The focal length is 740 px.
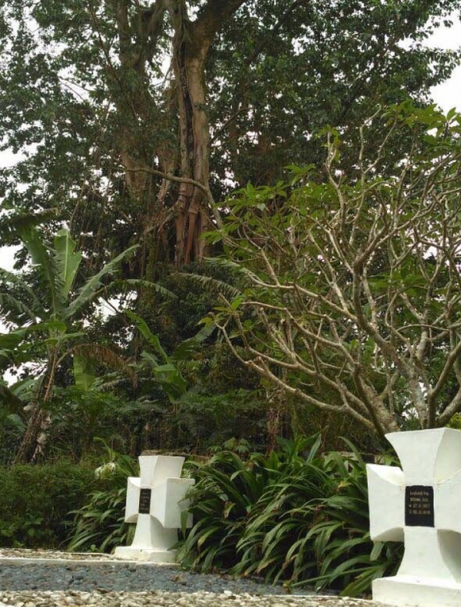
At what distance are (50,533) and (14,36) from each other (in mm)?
9462

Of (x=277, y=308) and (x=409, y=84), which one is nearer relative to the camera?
(x=277, y=308)

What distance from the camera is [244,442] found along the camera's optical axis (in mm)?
7907

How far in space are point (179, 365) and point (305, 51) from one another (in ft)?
18.6

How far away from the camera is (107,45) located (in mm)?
12523

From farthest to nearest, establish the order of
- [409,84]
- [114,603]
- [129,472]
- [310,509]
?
[409,84], [129,472], [310,509], [114,603]

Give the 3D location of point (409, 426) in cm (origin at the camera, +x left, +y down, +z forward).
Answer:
(-156, 107, 652)

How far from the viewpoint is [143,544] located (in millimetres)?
6101

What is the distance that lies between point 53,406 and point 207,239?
155 inches

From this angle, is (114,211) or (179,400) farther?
(114,211)

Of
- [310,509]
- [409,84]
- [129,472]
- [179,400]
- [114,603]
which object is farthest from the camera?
[409,84]

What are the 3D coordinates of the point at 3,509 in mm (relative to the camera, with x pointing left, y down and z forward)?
(2213, 2010, 7330)

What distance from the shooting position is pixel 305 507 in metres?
4.86

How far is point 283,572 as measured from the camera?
4928mm

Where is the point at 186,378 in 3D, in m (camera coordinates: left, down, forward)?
(0.62, 1.05, 10.48)

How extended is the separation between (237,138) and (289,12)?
234 cm

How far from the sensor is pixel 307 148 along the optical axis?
11.6 m

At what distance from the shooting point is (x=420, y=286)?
219 inches

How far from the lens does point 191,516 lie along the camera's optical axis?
19.9 feet

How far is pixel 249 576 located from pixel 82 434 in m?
4.92

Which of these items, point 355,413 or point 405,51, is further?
point 405,51

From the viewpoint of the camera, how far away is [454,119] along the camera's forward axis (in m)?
4.86

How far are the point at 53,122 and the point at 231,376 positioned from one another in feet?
18.4
